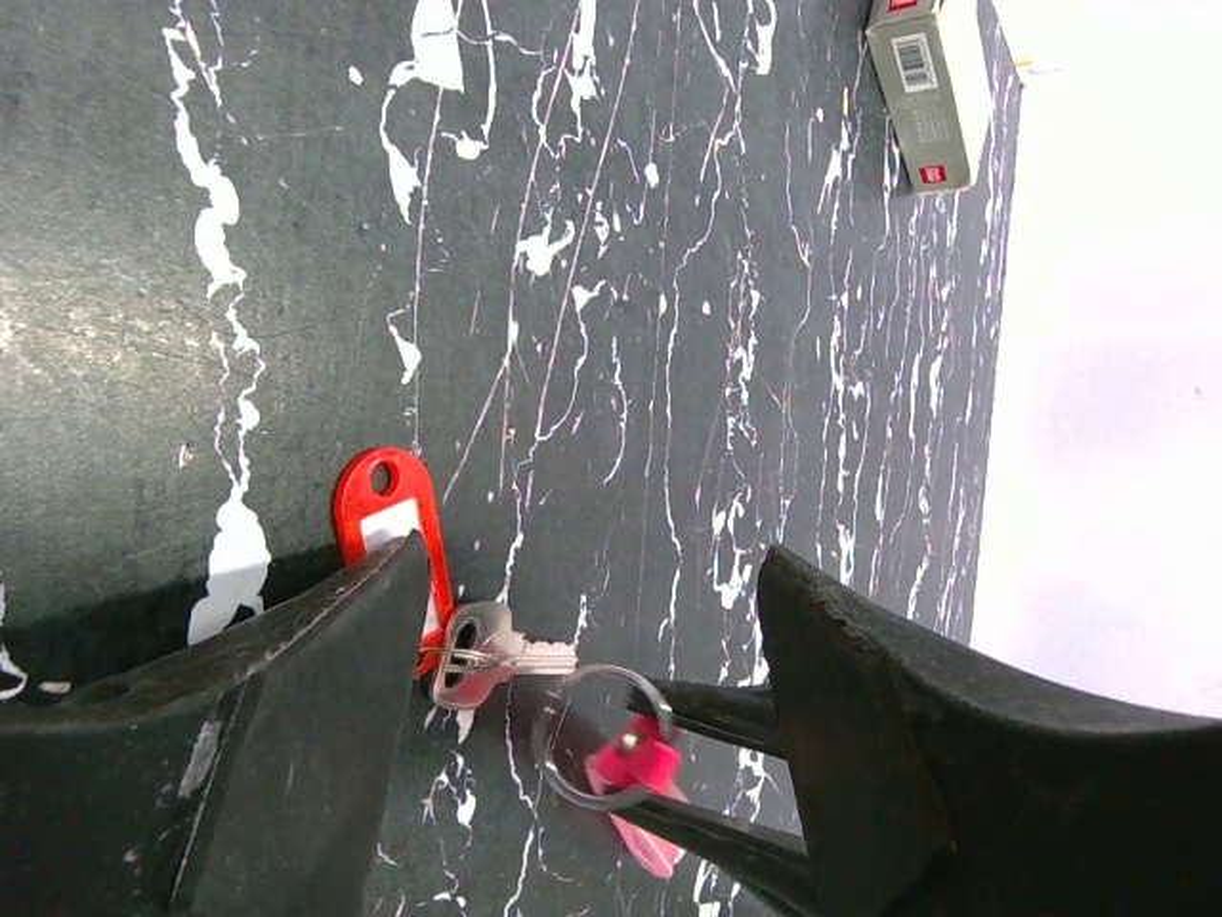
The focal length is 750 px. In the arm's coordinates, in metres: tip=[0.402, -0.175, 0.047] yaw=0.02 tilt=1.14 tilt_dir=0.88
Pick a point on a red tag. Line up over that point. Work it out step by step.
Red tag: pixel (375, 514)
Spot straight below the gripper: (472, 538)
Gap right in the picture: about -0.027 m
Gap up in the picture: about 0.010 m
Picture right, in the arm's axes = (cos(yaw), sin(yaw)) = (cos(0.02), sin(0.02)) = (1.000, 0.020)
Picture up, in the arm's axes = (-sin(yaw), cos(yaw)) = (-0.020, 1.000)
Move = gap right * picture right + gap up * picture up = -0.027 * (1.000, 0.020) + 0.010 * (-0.020, 1.000) = (-0.027, 0.009) m
Target = tip + move = (0.402, -0.175) + (-0.027, 0.009) = (0.375, -0.166) m
Distance to move = sqrt((-0.027)^2 + 0.009^2) = 0.028 m
Lined up before the move (within 0.02 m)? 0.028 >= 0.02, so no
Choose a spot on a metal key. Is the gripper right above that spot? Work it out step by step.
Metal key: pixel (485, 650)
Spot straight below the gripper: (472, 538)
Gap right in the picture: about 0.000 m
Gap up in the picture: about -0.025 m
Picture right, in the arm's axes = (cos(yaw), sin(yaw)) = (cos(0.02), sin(0.02)) = (1.000, 0.020)
Picture up, in the arm's axes = (-sin(yaw), cos(yaw)) = (-0.020, 1.000)
Move = gap right * picture right + gap up * picture up = 0.000 * (1.000, 0.020) + (-0.025) * (-0.020, 1.000) = (0.001, -0.025) m
Target = tip + move = (0.402, -0.175) + (0.001, -0.025) = (0.403, -0.200) m
Distance to move = sqrt(0.001^2 + (-0.025)^2) = 0.025 m
Lined up (within 0.02 m)? 0.025 >= 0.02, so no
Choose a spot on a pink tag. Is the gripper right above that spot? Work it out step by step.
Pink tag: pixel (634, 759)
Spot straight below the gripper: (472, 538)
Gap right in the picture: about 0.015 m
Gap up in the picture: about -0.048 m
Picture right, in the arm's axes = (cos(yaw), sin(yaw)) = (cos(0.02), sin(0.02)) = (1.000, 0.020)
Picture up, in the arm's axes = (-sin(yaw), cos(yaw)) = (-0.020, 1.000)
Move = gap right * picture right + gap up * picture up = 0.015 * (1.000, 0.020) + (-0.048) * (-0.020, 1.000) = (0.016, -0.048) m
Target = tip + move = (0.402, -0.175) + (0.016, -0.048) = (0.418, -0.223) m
Distance to move = sqrt(0.016^2 + (-0.048)^2) = 0.051 m
Lined up (within 0.02 m)? 0.051 >= 0.02, so no
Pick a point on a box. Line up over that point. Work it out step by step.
Box: pixel (927, 46)
Spot straight below the gripper: (472, 538)
Gap right in the picture: about 0.258 m
Gap up in the picture: about 0.186 m
Picture right, in the arm's axes = (cos(yaw), sin(yaw)) = (cos(0.02), sin(0.02)) = (1.000, 0.020)
Picture up, in the arm's axes = (-sin(yaw), cos(yaw)) = (-0.020, 1.000)
Move = gap right * picture right + gap up * picture up = 0.258 * (1.000, 0.020) + 0.186 * (-0.020, 1.000) = (0.254, 0.191) m
Target = tip + move = (0.402, -0.175) + (0.254, 0.191) = (0.656, 0.016) m
Distance to move = sqrt(0.254^2 + 0.191^2) = 0.318 m
Lined up before the move (within 0.02 m)? 0.318 >= 0.02, so no
